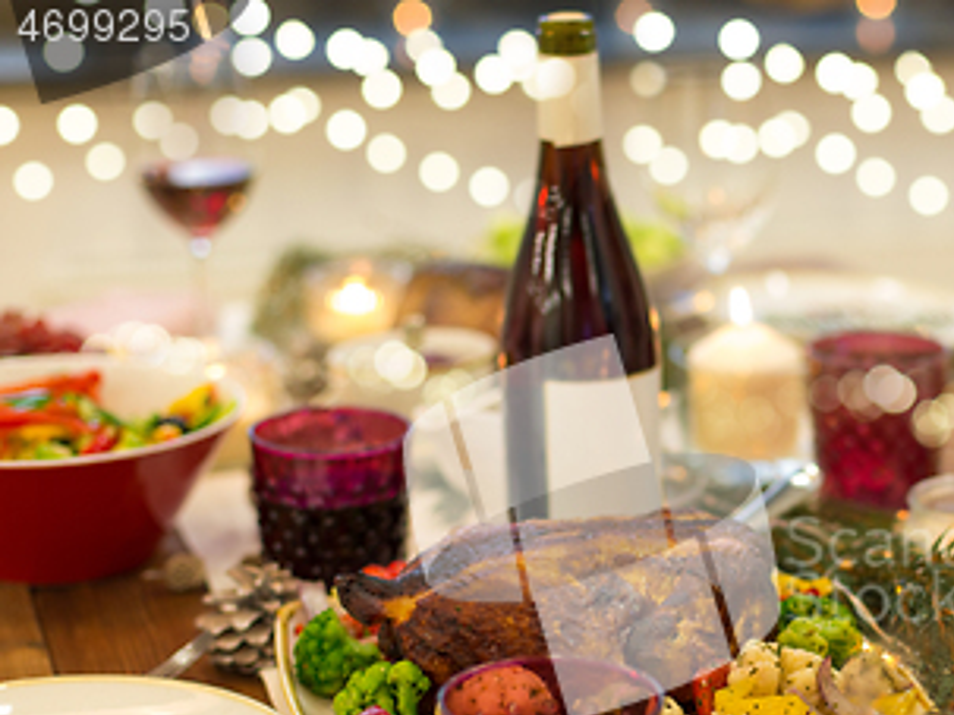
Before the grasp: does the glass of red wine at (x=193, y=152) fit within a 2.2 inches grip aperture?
No.
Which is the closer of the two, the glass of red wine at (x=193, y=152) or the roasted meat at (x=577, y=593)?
The roasted meat is closest.
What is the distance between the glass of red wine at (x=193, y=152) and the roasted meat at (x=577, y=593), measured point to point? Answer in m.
roughly 0.791 metres
